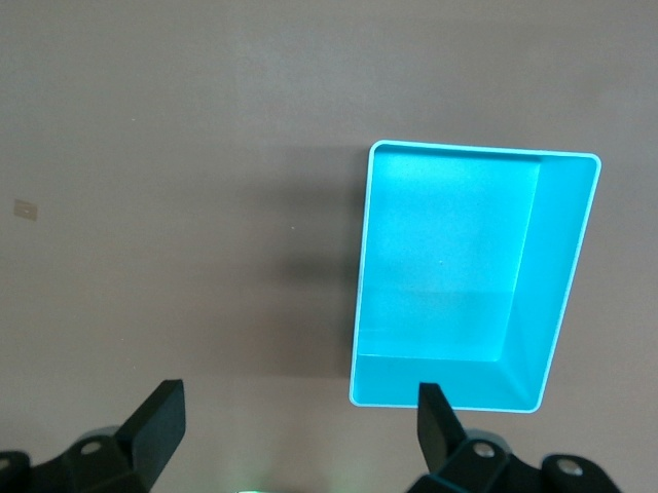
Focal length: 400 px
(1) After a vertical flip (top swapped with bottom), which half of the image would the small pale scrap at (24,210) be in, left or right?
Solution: left
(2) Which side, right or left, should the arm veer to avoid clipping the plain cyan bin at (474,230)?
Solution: left
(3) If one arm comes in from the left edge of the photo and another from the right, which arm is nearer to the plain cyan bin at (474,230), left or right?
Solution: right
